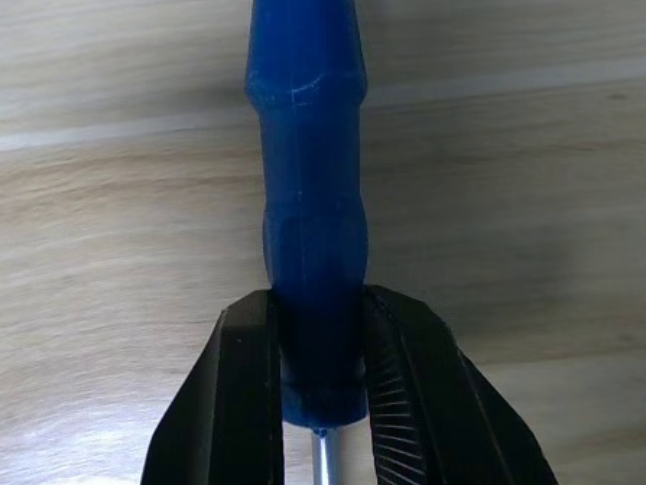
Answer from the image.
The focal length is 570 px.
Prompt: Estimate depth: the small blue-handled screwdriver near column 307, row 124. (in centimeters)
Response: 9.1 cm

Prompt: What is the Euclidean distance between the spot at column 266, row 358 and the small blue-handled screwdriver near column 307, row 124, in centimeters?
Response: 3.9 cm

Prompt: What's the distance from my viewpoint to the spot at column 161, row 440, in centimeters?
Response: 6.4 cm

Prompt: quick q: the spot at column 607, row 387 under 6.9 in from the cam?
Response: yes

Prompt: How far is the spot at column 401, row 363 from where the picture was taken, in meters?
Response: 0.073 m

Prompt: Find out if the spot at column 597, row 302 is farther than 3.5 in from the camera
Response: yes

